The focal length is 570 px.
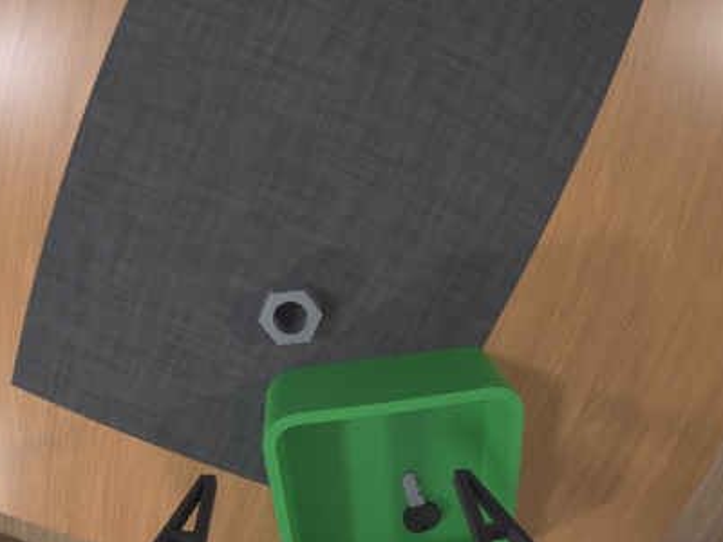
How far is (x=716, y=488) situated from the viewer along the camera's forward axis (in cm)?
147.7

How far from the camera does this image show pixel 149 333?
266 mm

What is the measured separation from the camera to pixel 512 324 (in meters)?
0.288

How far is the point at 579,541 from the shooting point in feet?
1.130

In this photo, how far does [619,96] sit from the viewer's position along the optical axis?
0.855 feet

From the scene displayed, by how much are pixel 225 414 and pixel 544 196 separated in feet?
0.651

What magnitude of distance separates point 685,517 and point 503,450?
1.714 meters

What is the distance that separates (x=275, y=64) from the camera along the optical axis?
238 mm

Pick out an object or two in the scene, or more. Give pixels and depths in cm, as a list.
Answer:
- nut [290,329]: 26.6 cm
- tray [369,494]: 30.5 cm
- key [418,508]: 30.8 cm

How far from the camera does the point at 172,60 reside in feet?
0.760

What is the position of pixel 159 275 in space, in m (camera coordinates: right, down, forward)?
(-0.096, 0.002, 0.259)

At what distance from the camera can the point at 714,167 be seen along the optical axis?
27.8 cm

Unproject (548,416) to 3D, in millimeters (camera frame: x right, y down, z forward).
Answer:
(109, 83, 308)

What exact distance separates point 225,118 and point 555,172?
0.160 meters
